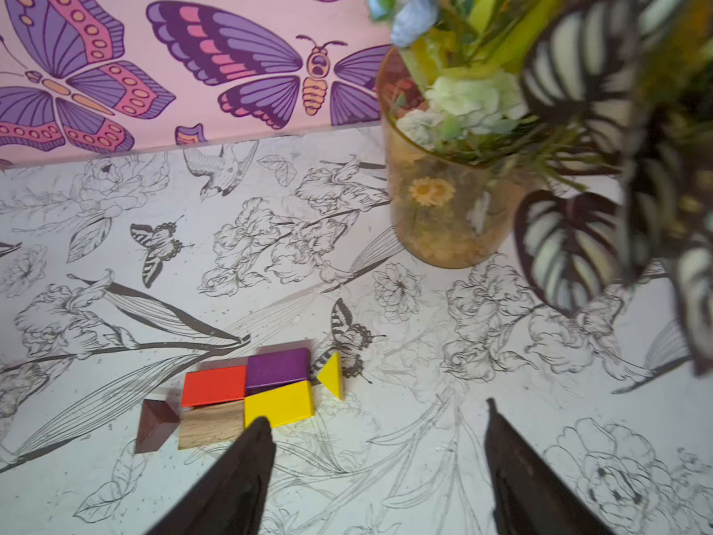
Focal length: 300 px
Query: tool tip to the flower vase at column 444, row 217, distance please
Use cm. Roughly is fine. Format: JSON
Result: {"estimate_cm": 20}
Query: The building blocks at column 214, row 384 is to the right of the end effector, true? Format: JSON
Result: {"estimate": false}
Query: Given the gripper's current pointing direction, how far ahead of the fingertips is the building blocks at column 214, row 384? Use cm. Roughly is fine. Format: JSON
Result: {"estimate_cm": 15}
